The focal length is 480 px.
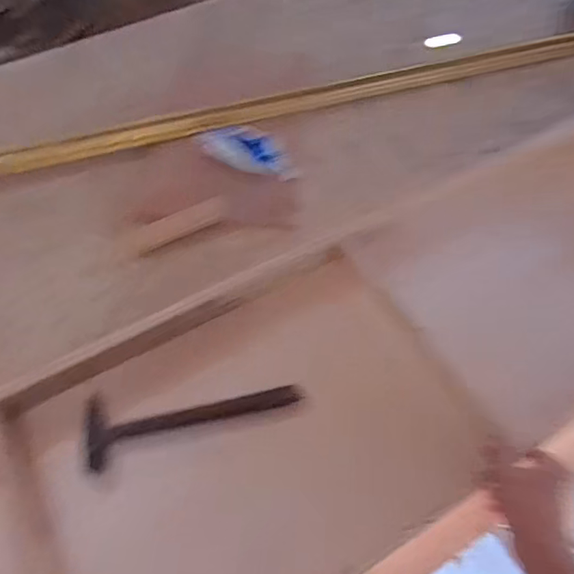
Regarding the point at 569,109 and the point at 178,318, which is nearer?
the point at 178,318

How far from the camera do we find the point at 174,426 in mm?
659

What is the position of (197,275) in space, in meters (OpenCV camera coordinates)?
(-0.144, -0.019, 0.785)

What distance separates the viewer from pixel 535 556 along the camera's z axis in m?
0.444

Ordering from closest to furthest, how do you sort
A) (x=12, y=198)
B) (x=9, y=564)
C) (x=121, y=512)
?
(x=9, y=564), (x=121, y=512), (x=12, y=198)

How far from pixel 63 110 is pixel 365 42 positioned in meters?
0.686

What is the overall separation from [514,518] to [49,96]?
1111 mm

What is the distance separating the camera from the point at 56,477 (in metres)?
0.589

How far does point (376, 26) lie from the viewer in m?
1.107

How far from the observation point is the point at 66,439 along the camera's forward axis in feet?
1.993

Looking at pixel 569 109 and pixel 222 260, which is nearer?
pixel 222 260

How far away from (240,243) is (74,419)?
1.211 ft

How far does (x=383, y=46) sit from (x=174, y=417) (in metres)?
0.918

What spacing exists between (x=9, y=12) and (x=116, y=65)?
1.691 m

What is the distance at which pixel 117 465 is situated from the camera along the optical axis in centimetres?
62.0

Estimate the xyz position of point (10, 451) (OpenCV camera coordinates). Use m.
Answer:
(-0.340, 0.202, 0.595)

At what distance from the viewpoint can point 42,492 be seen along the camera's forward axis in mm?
581

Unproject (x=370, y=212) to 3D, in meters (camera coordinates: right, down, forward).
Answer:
(0.139, -0.124, 0.804)

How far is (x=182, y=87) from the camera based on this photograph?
109.5 cm

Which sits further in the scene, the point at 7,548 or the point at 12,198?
the point at 12,198

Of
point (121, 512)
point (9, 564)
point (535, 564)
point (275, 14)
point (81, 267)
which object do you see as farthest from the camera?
point (275, 14)

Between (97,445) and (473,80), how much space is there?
35.86 inches

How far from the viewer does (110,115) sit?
3.506 ft
